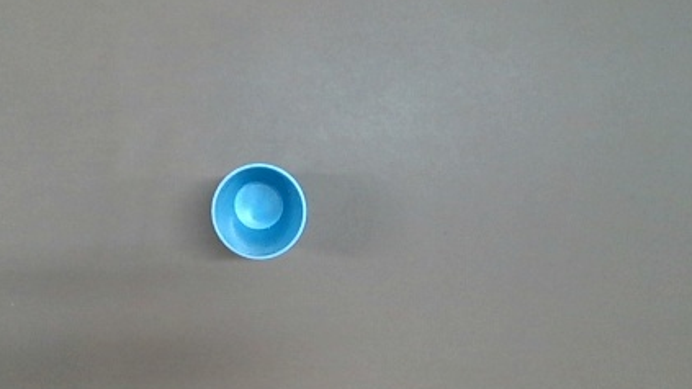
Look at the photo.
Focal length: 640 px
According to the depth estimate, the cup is 24.3 inches from the camera.
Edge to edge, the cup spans 3.4 inches.
